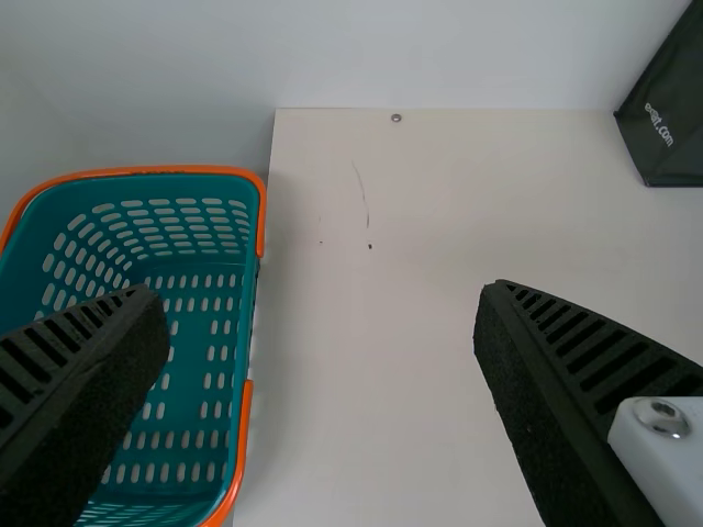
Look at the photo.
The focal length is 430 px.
> What distance is the can at pixel (320, 426) from the camera at?
There isn't a can in this view.
> Find the teal basket. Give the pixel, then the depth in m.
(132, 175), 0.506 m
